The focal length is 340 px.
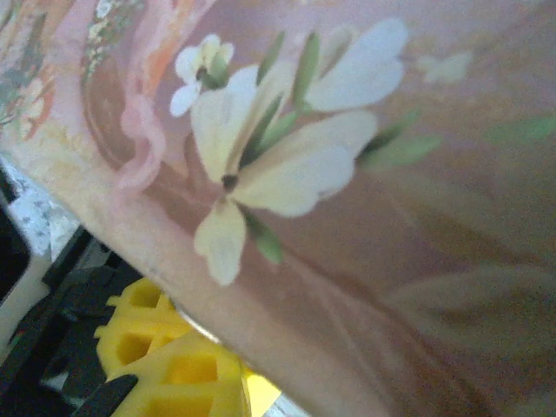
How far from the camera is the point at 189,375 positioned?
0.210 feet

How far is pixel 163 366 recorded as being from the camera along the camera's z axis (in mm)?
64

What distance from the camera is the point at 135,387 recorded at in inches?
2.36

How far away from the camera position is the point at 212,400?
0.058 metres

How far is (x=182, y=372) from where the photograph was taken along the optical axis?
65mm

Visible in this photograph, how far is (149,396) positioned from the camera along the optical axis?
5.6 centimetres

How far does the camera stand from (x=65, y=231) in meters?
0.464
